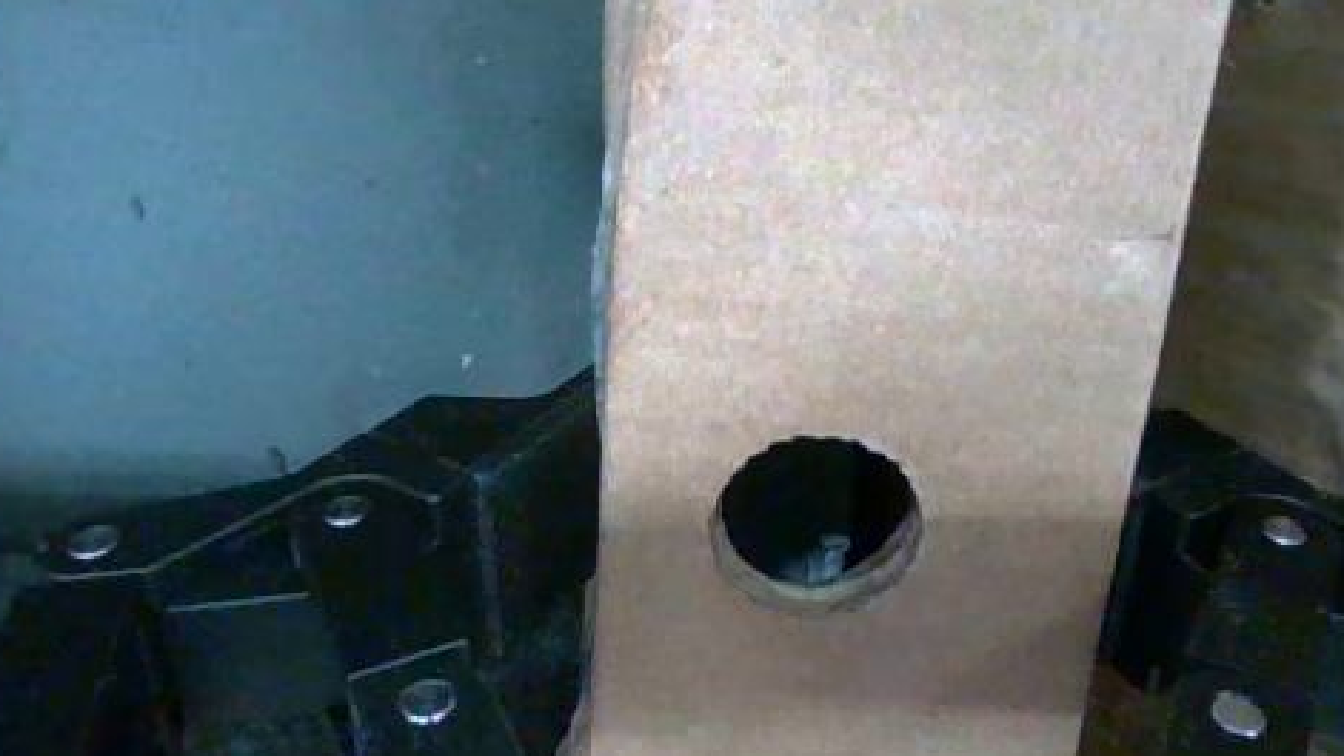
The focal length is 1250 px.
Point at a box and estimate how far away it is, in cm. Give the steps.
Pixel: (928, 124)
Opposite edges: (612, 210), (1173, 278)
Apparent size = sqrt((1173 - 612)^2 + (278 - 210)^2) = 565 px
Actual size: about 5.1 cm
Distance from the camera = focal length * actual size / apparent size = 1250 * 5.1 / 565 = 11.3 cm
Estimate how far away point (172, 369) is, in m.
0.271
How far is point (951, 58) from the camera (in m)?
0.109
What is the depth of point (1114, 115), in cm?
11.0
